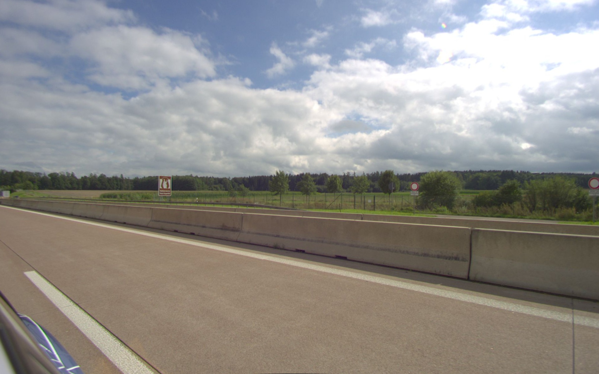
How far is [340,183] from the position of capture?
237ft

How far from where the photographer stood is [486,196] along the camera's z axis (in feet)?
194

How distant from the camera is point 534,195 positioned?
54.7 meters

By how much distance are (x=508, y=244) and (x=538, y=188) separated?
209 feet

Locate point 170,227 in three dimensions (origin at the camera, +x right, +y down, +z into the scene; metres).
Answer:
(-4.64, 1.53, 11.62)

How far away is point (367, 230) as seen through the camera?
21.1 ft

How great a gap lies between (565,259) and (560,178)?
62454 millimetres

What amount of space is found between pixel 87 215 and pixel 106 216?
3.19 meters

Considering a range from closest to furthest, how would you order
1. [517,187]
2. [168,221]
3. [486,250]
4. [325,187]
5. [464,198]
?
1. [486,250]
2. [168,221]
3. [517,187]
4. [464,198]
5. [325,187]

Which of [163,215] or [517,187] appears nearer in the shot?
[163,215]

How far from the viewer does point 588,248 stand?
13.9 feet

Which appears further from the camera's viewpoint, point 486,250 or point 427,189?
point 427,189

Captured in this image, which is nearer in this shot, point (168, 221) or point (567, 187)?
point (168, 221)

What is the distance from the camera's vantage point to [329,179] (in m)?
72.7

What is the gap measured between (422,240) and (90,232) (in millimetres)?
12090

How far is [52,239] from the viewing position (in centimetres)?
1013

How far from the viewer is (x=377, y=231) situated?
20.5 feet

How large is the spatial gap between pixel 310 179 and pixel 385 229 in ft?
220

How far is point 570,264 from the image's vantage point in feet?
14.2

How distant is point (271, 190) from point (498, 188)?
46.4m

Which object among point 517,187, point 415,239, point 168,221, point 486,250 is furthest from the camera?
point 517,187

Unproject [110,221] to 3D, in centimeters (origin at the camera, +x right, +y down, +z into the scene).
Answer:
(-932, 173, 1574)

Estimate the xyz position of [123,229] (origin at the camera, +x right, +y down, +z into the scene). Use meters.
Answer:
(-7.03, 1.74, 12.77)
